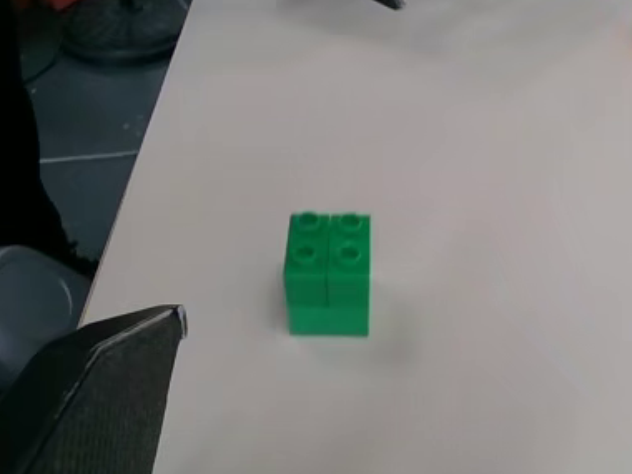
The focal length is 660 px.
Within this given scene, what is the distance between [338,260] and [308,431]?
0.060 metres

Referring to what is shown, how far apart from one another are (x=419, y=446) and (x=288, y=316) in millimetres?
67

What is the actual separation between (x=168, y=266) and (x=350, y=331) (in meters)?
0.083

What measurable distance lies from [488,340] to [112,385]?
0.194m

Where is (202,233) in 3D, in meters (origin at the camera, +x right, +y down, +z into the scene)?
(-0.048, -0.001, 0.292)

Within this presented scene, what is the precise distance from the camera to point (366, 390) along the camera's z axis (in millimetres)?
235

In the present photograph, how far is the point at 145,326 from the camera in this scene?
0.087 meters

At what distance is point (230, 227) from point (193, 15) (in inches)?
7.38

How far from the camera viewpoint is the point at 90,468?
7.0cm

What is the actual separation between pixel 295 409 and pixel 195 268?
0.079 m

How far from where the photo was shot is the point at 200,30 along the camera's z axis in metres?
0.409

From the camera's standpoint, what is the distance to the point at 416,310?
0.258 m

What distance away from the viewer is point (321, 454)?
21.8cm

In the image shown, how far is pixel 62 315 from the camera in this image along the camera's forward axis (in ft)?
1.420

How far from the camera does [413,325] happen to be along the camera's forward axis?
253 millimetres

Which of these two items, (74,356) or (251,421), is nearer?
(74,356)

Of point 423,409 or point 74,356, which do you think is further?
point 423,409

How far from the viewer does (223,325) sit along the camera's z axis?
0.844 ft

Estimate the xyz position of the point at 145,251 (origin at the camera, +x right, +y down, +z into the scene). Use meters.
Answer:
(-0.071, 0.006, 0.285)

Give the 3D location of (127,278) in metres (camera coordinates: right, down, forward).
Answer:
(-0.076, 0.017, 0.276)
